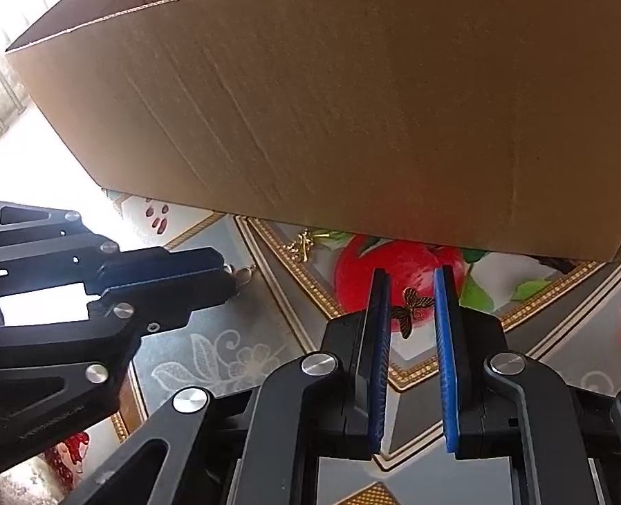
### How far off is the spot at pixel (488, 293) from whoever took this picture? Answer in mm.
143

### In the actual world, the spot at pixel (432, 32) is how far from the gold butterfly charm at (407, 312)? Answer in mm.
100

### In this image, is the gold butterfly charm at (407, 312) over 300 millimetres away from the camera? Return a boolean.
false

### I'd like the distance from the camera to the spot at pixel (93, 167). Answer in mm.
237

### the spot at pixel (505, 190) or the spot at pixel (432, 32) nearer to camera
spot at pixel (432, 32)

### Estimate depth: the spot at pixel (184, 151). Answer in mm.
169

